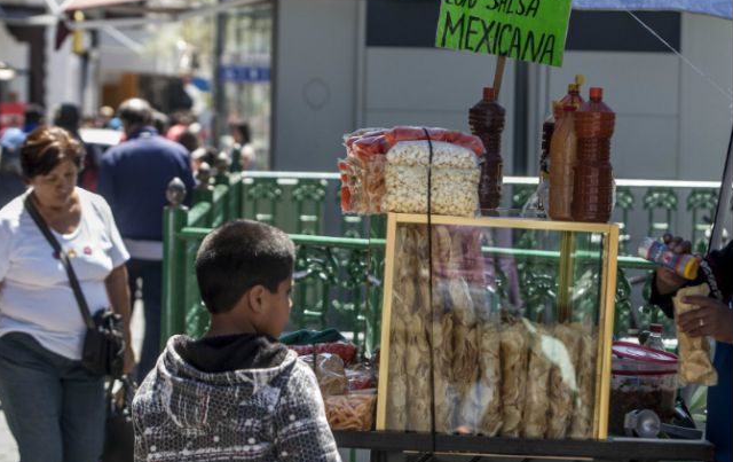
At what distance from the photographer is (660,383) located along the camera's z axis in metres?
4.17

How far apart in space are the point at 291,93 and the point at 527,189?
487 centimetres

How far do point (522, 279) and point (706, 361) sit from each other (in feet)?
2.00

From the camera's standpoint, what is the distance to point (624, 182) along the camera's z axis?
31.4 ft

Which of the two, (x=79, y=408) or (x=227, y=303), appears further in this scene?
(x=79, y=408)

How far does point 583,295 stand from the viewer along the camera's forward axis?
393 cm

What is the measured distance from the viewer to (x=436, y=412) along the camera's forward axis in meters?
3.83

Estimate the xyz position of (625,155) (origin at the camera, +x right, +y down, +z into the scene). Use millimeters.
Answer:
(2677, -780, 14206)

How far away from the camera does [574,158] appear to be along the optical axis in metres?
3.95

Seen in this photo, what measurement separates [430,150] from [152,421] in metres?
1.15

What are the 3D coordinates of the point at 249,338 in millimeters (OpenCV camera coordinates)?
(-262, 240, 3073)

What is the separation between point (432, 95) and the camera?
14.6 m

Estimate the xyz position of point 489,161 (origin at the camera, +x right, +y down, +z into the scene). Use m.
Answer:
(0.38, -0.22, 4.26)

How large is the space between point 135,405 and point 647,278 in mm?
4685

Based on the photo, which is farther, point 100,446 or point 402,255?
point 100,446

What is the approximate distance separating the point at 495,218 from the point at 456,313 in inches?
11.7

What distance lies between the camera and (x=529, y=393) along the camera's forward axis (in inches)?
151

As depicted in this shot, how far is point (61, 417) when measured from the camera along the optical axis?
18.9 ft

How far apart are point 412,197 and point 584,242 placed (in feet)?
1.74

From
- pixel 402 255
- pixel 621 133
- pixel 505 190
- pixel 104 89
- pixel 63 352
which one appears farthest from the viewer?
pixel 104 89

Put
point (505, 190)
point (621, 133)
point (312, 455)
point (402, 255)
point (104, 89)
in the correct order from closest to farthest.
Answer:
point (312, 455) < point (402, 255) < point (505, 190) < point (621, 133) < point (104, 89)

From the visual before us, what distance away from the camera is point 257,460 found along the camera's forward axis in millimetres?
3031

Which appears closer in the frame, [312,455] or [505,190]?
[312,455]
